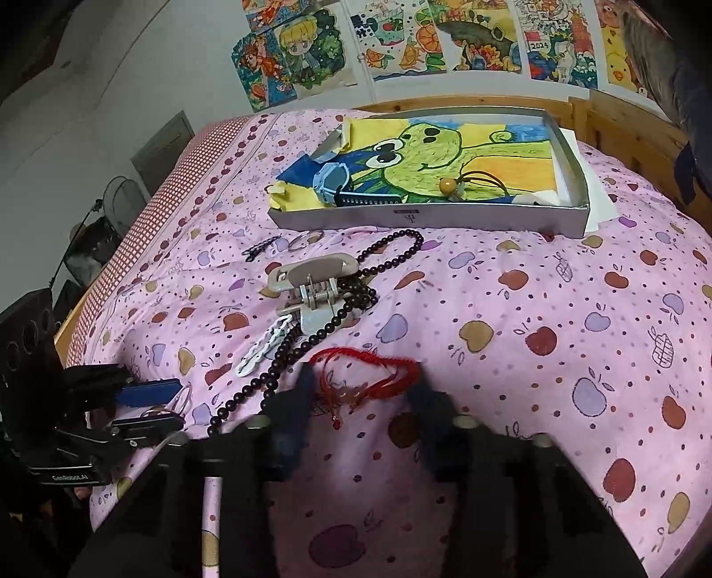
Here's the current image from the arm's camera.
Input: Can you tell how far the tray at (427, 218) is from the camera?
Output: 9.0 inches
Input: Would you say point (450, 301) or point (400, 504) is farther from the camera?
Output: point (450, 301)
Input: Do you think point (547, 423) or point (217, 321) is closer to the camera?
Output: point (547, 423)
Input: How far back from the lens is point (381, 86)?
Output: 29.0 inches
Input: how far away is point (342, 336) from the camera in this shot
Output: 5.6 inches
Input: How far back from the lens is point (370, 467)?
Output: 3.2 inches
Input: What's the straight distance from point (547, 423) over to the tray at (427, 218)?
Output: 7.5 inches
